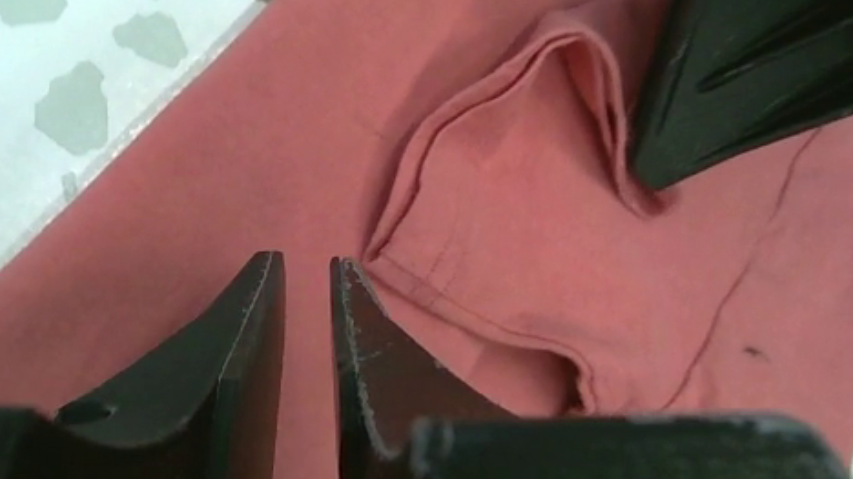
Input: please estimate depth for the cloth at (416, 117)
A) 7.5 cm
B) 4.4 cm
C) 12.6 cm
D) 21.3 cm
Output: D
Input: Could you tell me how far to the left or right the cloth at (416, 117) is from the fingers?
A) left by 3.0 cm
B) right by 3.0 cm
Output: B
